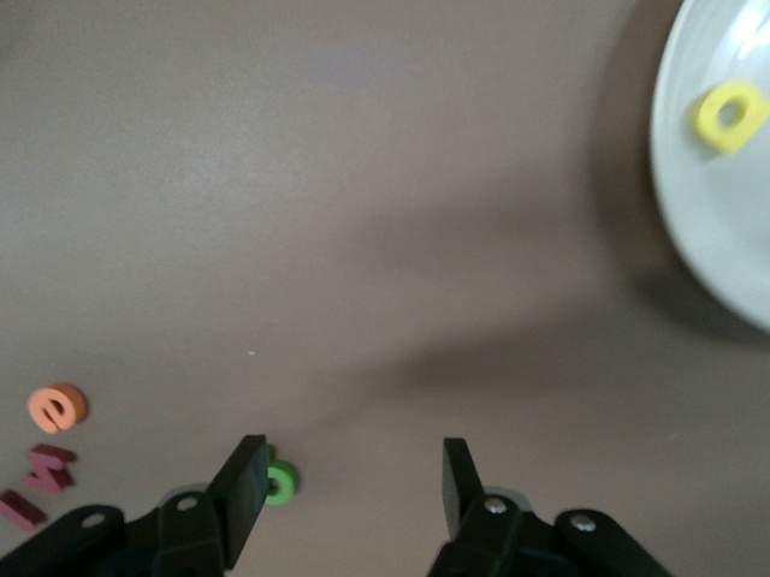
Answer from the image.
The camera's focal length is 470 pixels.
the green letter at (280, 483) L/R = left
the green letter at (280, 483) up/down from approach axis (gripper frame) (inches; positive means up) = -2.3
